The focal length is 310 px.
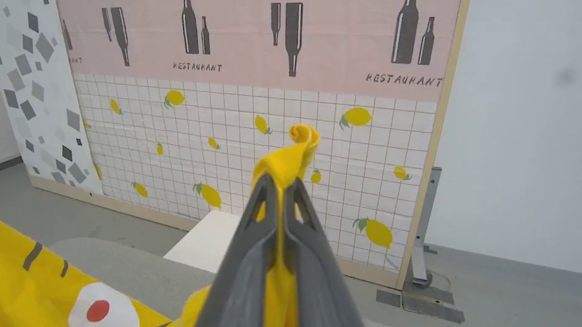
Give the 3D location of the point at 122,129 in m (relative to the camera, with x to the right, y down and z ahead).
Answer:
(-0.638, -0.128, 1.112)

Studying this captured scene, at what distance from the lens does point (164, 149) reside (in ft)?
3.56

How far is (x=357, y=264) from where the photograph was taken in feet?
3.35

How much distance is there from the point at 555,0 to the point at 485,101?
0.914 feet

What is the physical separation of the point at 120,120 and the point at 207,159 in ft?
1.26

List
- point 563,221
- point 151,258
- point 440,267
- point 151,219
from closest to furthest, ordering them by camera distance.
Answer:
point 151,258 < point 563,221 < point 440,267 < point 151,219

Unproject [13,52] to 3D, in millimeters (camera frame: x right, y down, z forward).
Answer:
(-1139, -455, 1129)

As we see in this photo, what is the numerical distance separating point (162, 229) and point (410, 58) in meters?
1.10

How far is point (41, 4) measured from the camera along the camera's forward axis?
3.232ft

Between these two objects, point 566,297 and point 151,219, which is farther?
point 151,219

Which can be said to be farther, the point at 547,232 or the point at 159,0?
the point at 547,232

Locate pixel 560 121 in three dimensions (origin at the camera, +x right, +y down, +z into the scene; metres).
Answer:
(0.729, -0.114, 0.850)

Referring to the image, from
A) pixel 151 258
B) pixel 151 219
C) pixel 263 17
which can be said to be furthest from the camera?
pixel 151 219

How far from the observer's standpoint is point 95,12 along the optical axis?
3.080 ft

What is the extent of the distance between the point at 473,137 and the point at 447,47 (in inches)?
13.61

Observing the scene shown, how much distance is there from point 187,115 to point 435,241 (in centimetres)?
96.0

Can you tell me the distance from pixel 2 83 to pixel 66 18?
0.58m

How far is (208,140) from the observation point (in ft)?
3.31

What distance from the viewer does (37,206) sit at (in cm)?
135.8

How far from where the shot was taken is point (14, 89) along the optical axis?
3.988 feet

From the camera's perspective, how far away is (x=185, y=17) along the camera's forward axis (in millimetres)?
858

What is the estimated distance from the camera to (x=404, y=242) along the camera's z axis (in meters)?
0.93
